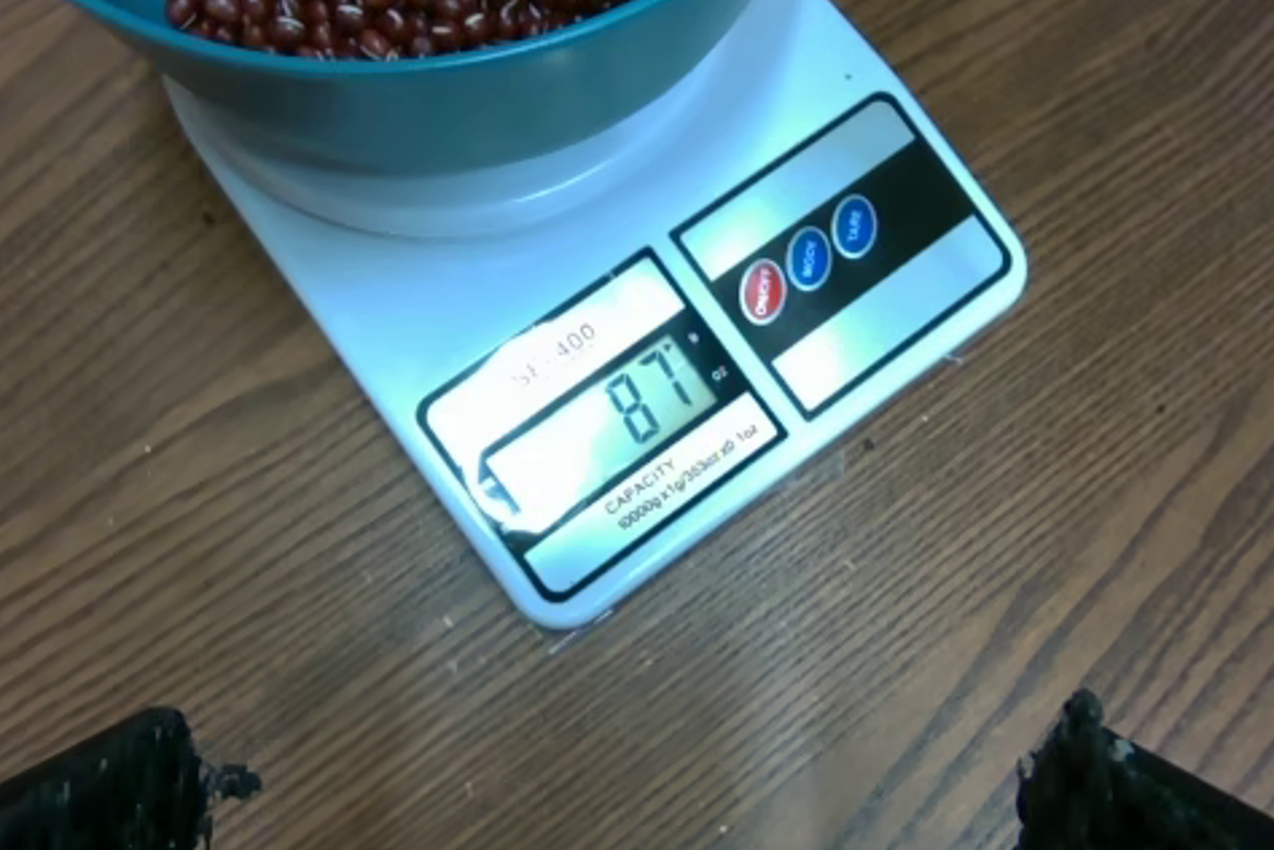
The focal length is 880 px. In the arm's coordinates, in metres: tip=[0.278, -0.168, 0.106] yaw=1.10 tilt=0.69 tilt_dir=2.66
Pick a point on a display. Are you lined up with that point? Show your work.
Display: at (616, 410)
Where the gripper would land if it went straight down: (623, 708)
Gap right in the picture ≈ -0.003 m
Gap up in the picture ≈ 0.067 m
Picture right, in the arm's axes = (cos(yaw), sin(yaw)) = (cos(1.10), sin(1.10)) = (0.454, 0.891)
Picture up, in the arm's axes = (-sin(yaw), cos(yaw)) = (-0.891, 0.454)
Move = gap right × picture right + gap up × picture up = -0.003 × (0.454, 0.891) + 0.067 × (-0.891, 0.454) = (-0.061, 0.028) m
Goal = tip + move = (0.278, -0.168) + (-0.061, 0.028) = (0.217, -0.140) m
Length of the move = √((-0.061)² + 0.028²) = 0.067 m
Lined up (within 0.02 m)? 0.067 ≥ 0.02, so no
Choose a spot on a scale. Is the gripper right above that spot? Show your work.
Scale: at (845, 318)
Where the gripper would land if it went straight down: (623, 708)
Gap right in the picture ≈ 0.052 m
Gap up in the picture ≈ 0.092 m
Picture right, in the arm's axes = (cos(yaw), sin(yaw)) = (cos(1.10), sin(1.10)) = (0.454, 0.891)
Picture up, in the arm's axes = (-sin(yaw), cos(yaw)) = (-0.891, 0.454)
Move = gap right × picture right + gap up × picture up = 0.052 × (0.454, 0.891) + 0.092 × (-0.891, 0.454) = (-0.058, 0.088) m
Goal = tip + move = (0.278, -0.168) + (-0.058, 0.088) = (0.220, -0.080) m
Length of the move = √((-0.058)² + 0.088²) = 0.105 m
Lined up (within 0.02 m)? 0.105 ≥ 0.02, so no
